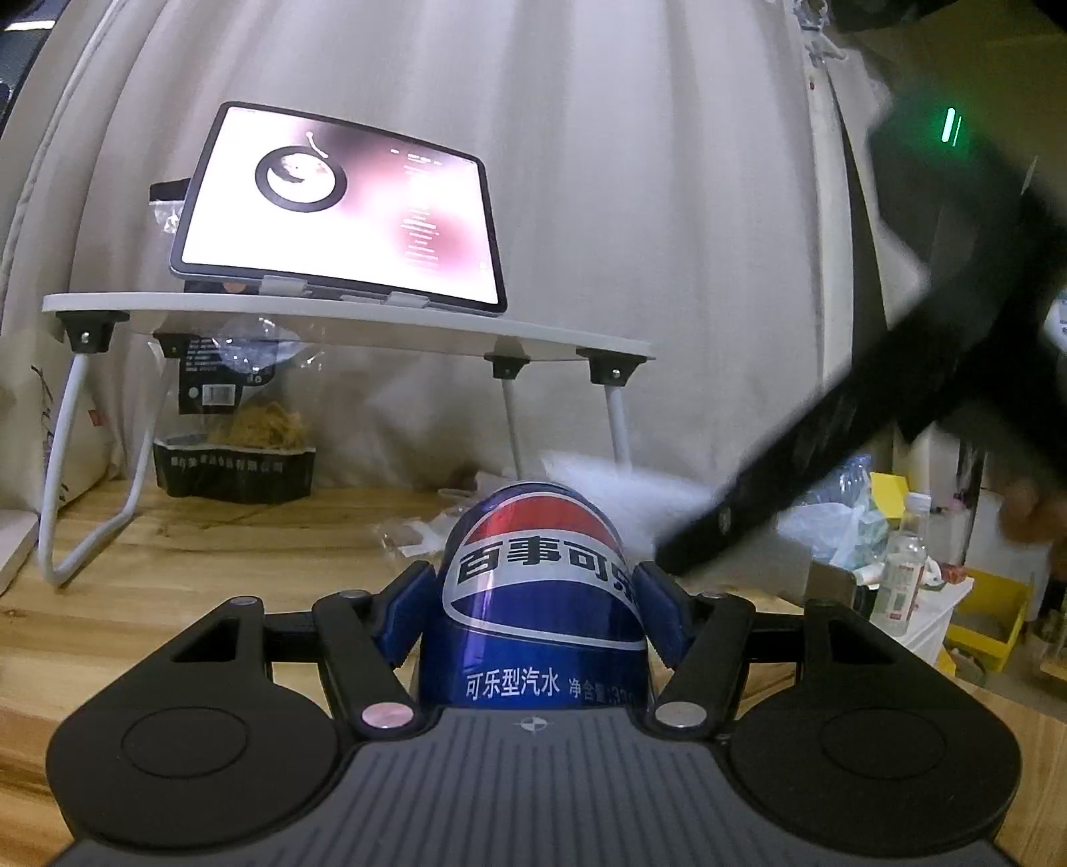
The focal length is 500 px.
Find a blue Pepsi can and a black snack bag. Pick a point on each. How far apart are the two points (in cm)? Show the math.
Blue Pepsi can: at (542, 587), depth ≈ 11.2 cm
Black snack bag: at (234, 454), depth ≈ 52.9 cm
Gap in the image plane ≈ 36.4 cm
Depth gap = 52.9 - 11.2 = 41.7 cm
Straight-line distance = sqrt(gap in the image plane^2 + depth gap^2) = sqrt(36.4^2 + 41.7^2) = 55.4 cm
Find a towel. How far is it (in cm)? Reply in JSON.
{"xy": [621, 494], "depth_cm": 17.3}
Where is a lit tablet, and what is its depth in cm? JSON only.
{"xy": [341, 214], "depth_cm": 29.8}
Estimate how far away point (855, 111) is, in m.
1.023
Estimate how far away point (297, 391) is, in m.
0.602
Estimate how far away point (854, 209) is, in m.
1.087
